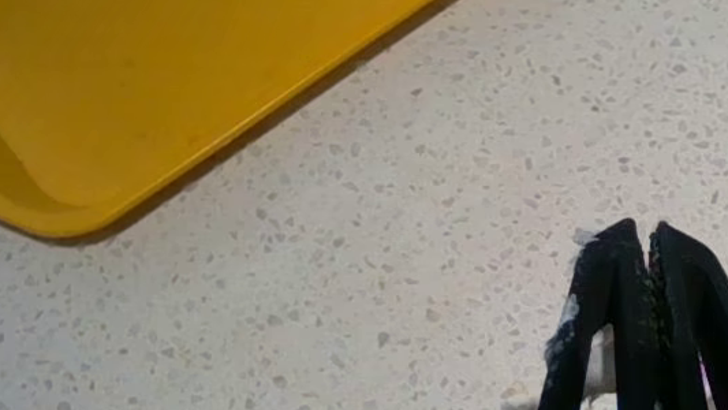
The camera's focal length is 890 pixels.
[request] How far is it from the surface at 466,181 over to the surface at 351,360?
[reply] roughly 7.5 centimeters
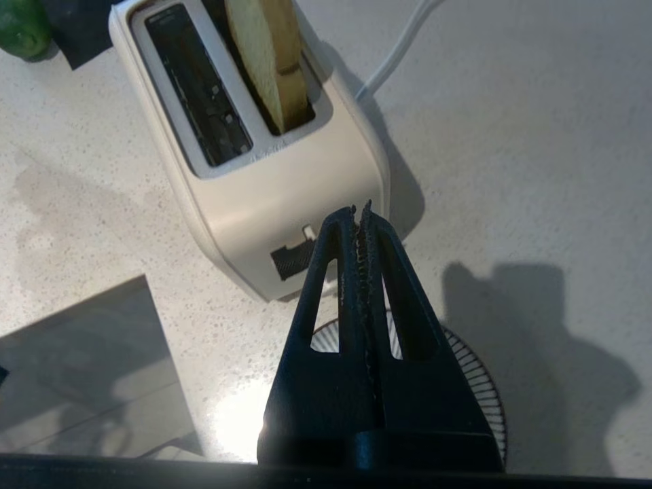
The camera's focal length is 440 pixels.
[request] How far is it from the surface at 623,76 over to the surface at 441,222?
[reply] roughly 24.2 centimeters
